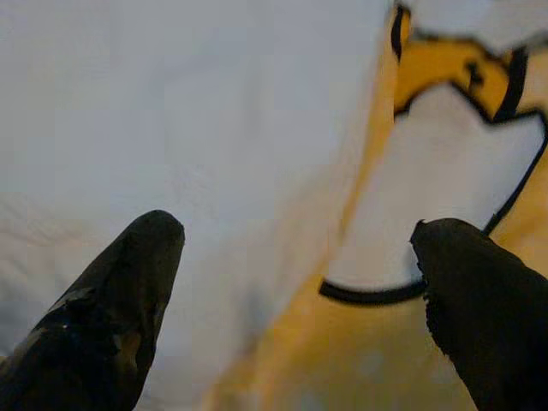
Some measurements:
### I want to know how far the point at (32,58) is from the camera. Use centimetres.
Approx. 25.3 cm

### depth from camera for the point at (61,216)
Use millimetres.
Approx. 209 mm

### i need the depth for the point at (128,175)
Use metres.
Approx. 0.214 m

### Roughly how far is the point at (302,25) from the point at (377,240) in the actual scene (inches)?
Approx. 7.3 in

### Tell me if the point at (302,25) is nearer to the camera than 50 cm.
Yep

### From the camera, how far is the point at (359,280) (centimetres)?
Approx. 13.6 cm

